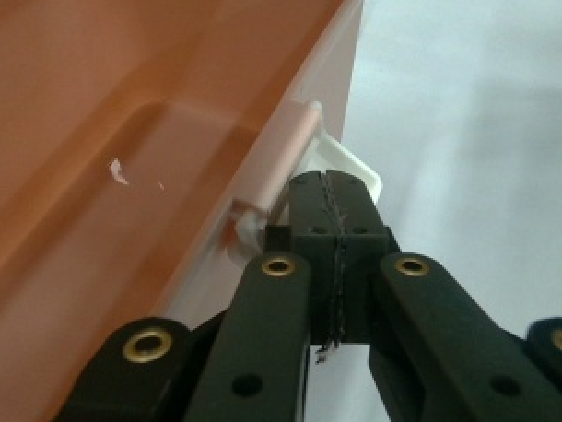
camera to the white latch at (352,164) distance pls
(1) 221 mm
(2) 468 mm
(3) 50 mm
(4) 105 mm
(4)
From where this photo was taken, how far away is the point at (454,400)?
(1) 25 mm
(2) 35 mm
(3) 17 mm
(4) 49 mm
(4)
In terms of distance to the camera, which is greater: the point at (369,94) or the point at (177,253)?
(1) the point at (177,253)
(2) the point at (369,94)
(2)
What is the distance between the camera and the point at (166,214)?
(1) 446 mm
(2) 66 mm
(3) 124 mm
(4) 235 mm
(4)
